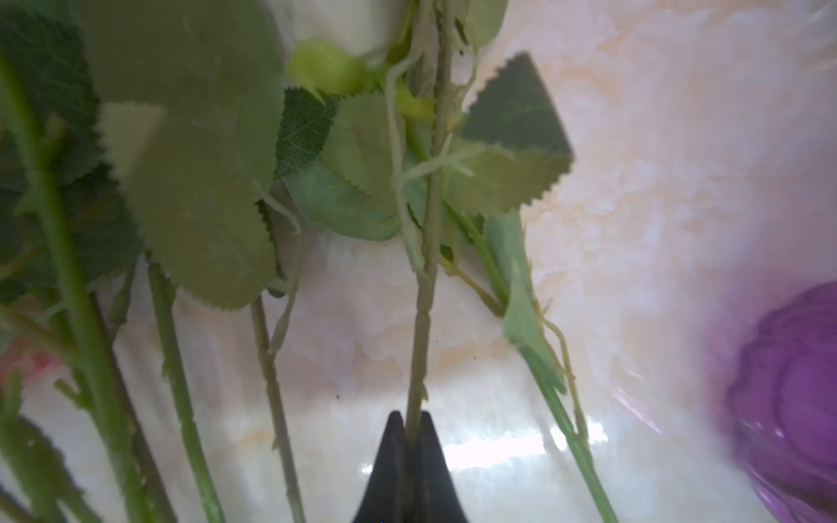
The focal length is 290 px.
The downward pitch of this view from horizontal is 88°.
